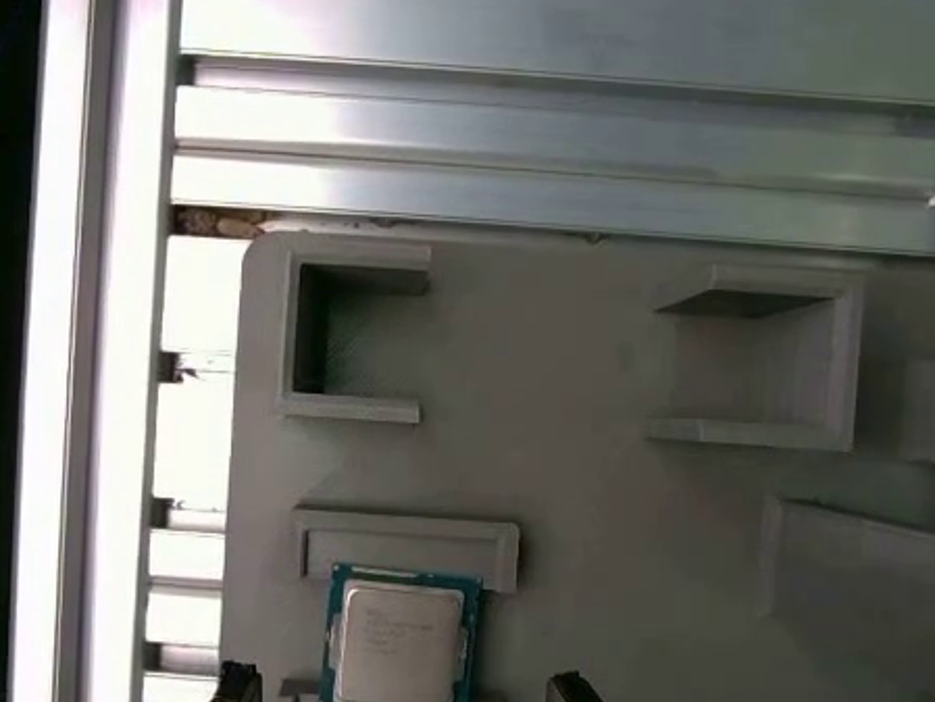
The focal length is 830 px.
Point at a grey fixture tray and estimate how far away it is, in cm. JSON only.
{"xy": [330, 536], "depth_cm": 20.8}
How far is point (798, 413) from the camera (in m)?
0.19
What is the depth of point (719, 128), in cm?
21.9
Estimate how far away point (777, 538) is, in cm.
21.3
